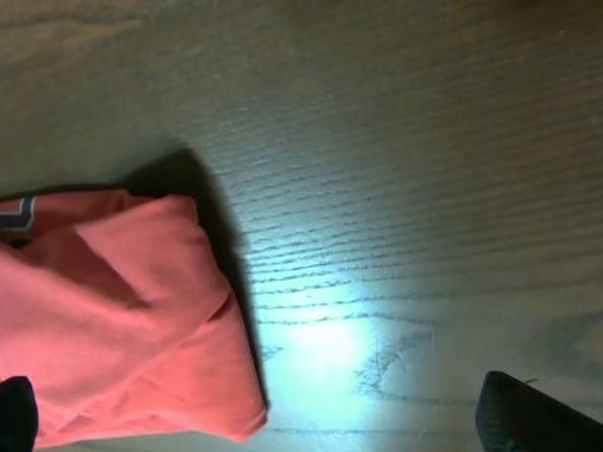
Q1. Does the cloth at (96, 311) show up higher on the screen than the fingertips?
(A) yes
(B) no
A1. A

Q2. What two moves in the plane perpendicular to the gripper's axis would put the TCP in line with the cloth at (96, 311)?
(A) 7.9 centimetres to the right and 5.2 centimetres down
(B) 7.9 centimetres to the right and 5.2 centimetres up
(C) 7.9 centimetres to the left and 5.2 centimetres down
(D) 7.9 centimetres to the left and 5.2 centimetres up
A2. C

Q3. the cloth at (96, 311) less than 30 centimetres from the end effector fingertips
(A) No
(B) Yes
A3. B

